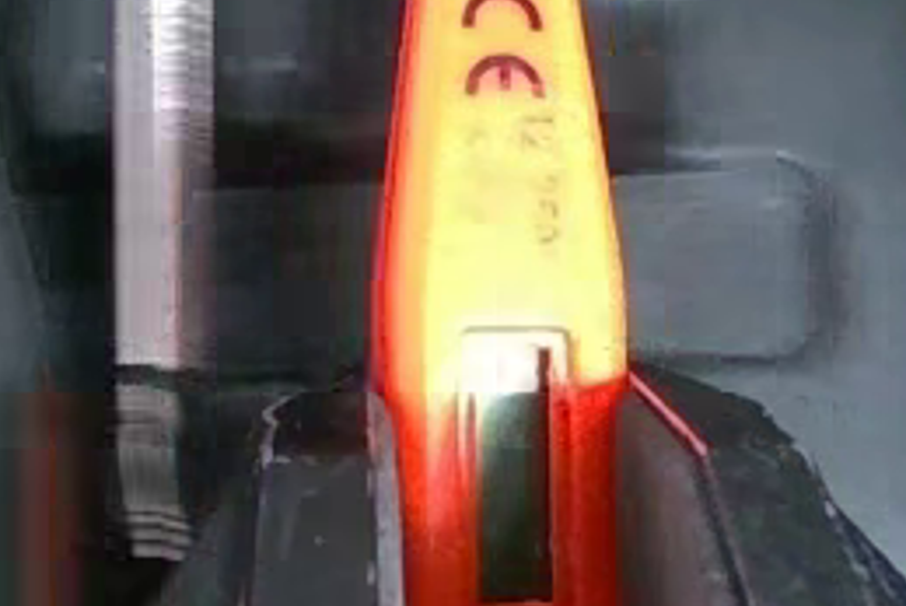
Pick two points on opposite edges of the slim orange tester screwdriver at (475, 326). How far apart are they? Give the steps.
Physical size ~ 1.7 cm
Edges: (371, 329), (623, 324)
Size in the image = sqrt((623 - 371)**2 + (329 - 324)**2) = 252 px
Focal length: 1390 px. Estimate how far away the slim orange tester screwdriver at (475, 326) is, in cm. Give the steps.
Distance = focal length * physical size / size in the image = 1390 * 1.7 / 252 = 9.4 cm
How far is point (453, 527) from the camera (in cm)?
8.9
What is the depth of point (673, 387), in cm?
9.1
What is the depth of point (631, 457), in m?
0.087
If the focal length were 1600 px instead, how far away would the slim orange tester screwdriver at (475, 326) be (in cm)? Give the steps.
Distance = focal length * physical size / size in the image = 1600 * 1.7 / 252 = 10.8 cm
